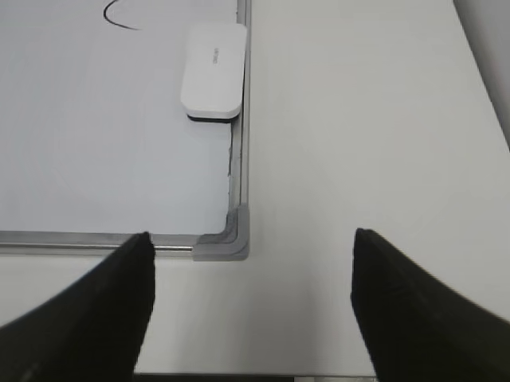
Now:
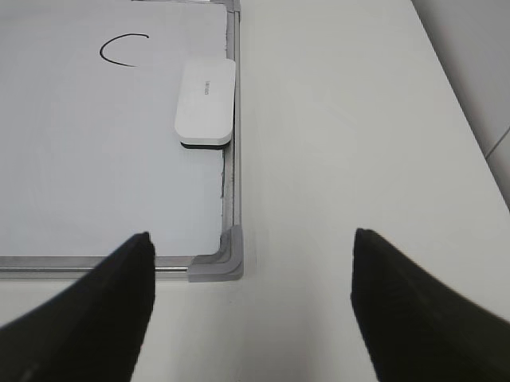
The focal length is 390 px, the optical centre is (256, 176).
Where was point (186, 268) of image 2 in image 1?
[191, 248]
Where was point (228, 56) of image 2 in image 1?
[238, 20]
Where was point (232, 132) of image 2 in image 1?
[241, 104]
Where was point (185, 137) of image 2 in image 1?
[192, 109]
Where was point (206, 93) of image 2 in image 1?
[215, 62]
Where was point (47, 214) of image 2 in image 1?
[49, 187]
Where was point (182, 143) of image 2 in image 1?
[188, 116]
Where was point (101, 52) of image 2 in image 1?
[105, 13]
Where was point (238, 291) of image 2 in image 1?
[244, 272]
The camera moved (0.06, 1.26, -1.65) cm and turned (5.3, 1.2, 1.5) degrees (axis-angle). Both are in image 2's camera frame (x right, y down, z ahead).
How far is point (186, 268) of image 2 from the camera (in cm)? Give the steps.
In image 1: (191, 248)
Lens distortion: small
Corrected for the turn = (191, 248) rotated by (-5.3, -1.2, -1.5) degrees = (183, 288)
Shift in y = 288 - 268 = 20 px
Pixels from centre = 288 - 176 = 112 px
Depth = (focal length * move down - pixels from centre * move ahead) / shift = (390 * 1.26 - 112 * (-1.65)) / 20 = (491.4 - (-184.8)) / 20 = 676.2 / 20 = 33.8 cm
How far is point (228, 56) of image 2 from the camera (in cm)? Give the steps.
In image 1: (238, 20)
Lens distortion: small
Corrected for the turn = (238, 20) rotated by (-5.3, -1.2, -1.5) degrees = (227, 61)
Shift in y = 61 - 56 = 5 px, too small to triangulate
Depth: about 52.1 cm
